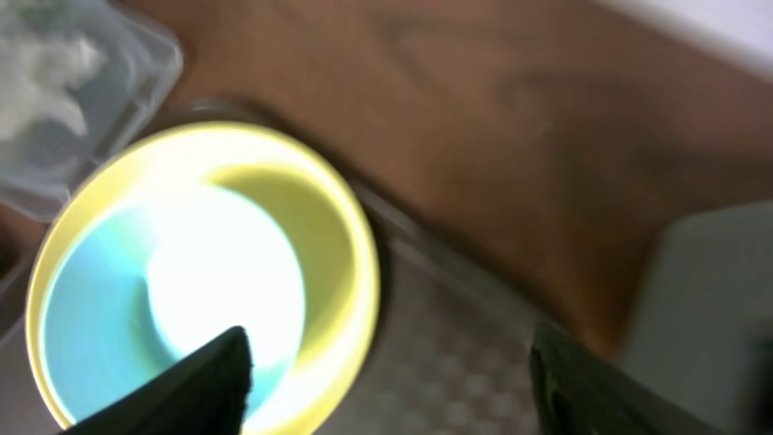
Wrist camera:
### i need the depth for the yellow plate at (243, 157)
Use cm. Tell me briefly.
That's 23.7cm.

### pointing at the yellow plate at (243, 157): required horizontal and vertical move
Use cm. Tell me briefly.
8.5cm left and 0.5cm up, roughly.

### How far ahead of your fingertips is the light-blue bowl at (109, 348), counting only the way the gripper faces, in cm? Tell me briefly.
About 8.4cm along the axis.

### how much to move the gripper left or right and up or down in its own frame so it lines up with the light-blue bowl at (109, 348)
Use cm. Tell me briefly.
Go 14.5cm left and 7.8cm down.

